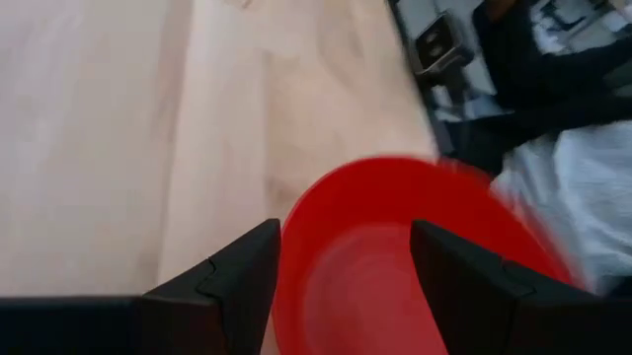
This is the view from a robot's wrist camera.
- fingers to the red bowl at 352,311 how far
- 65 mm
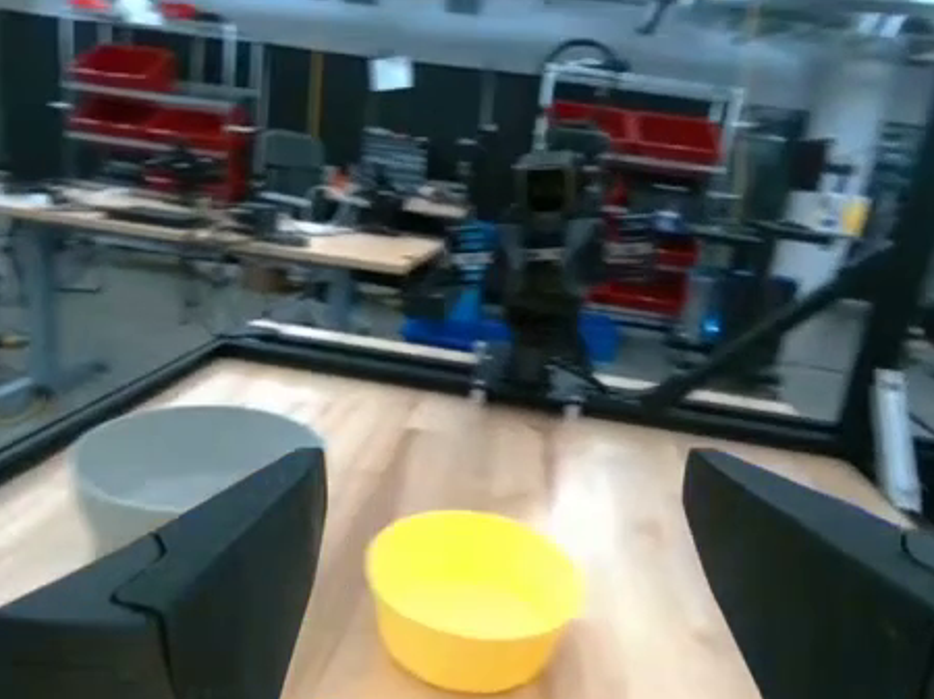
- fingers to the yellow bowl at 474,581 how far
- 330 mm
